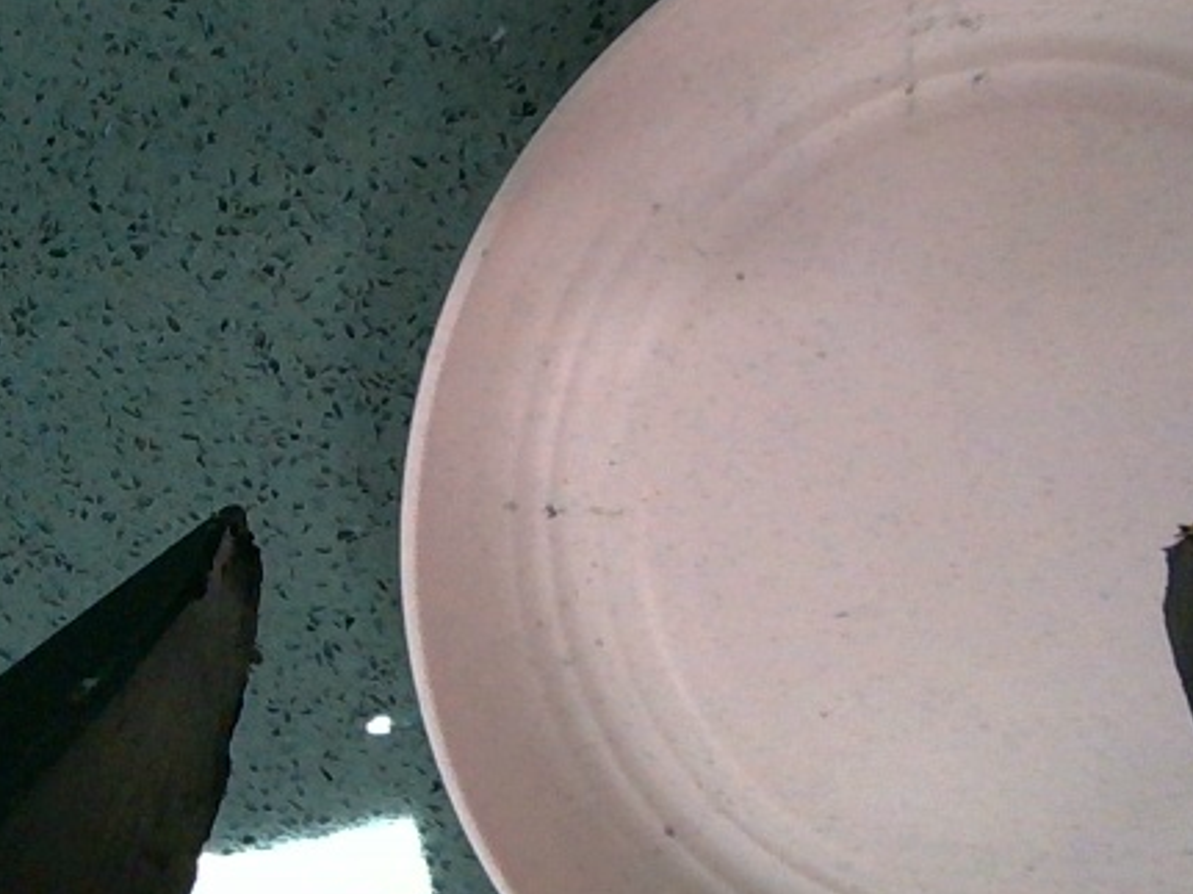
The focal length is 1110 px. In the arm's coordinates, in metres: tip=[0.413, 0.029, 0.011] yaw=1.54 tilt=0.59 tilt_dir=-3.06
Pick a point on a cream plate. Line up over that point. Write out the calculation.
Cream plate: at (1033, 211)
Where the gripper would land: (690, 473)
Error right in the picture ≈ 0.060 m
Error up in the picture ≈ 0.048 m
Picture right, in the arm's axes = (cos(yaw), sin(yaw)) = (cos(1.54), sin(1.54)) = (0.031, 1.000)
Picture up, in the arm's axes = (-sin(yaw), cos(yaw)) = (-1.000, 0.031)
Move = error right × picture right + error up × picture up = 0.060 × (0.031, 1.000) + 0.048 × (-1.000, 0.031) = (-0.046, 0.061) m
Goal = tip + move = (0.413, 0.029) + (-0.046, 0.061) = (0.367, 0.090) m
Length of the move = √((-0.046)² + 0.061²) = 0.076 m
Lined up before the move (within 0.02 m)? 0.076 ≥ 0.02, so no
